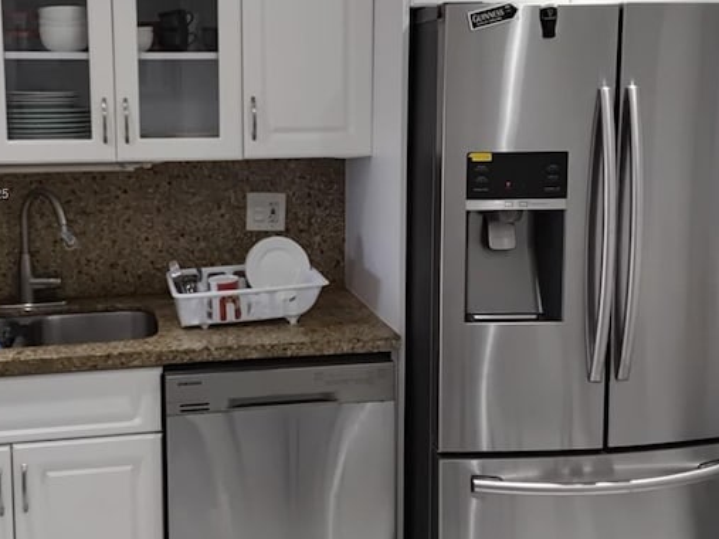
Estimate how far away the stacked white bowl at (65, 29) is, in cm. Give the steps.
Endpoints: (38, 28), (87, 28)
Real size ≈ 13.9 cm
Size in pixels = 87 − 38 = 49 px
Focal length ≈ 880 px
Depth = focal length × real size ÷ size in pixels = 880 × 13.9 ÷ 49 = 249.6 cm
